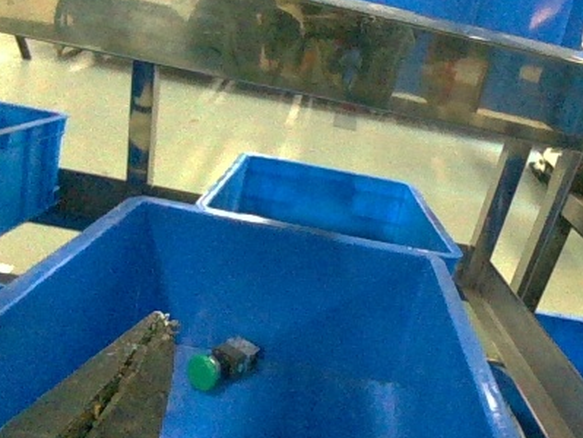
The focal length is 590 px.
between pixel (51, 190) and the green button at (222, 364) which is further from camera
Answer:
Pixel (51, 190) is the farther one.
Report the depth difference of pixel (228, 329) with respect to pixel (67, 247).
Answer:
I'd say 18.7 centimetres.
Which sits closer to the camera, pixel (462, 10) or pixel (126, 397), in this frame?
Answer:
Going with pixel (126, 397).
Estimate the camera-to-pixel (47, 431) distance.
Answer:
It's about 7.5 centimetres away.
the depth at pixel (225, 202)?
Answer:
88.2 centimetres.
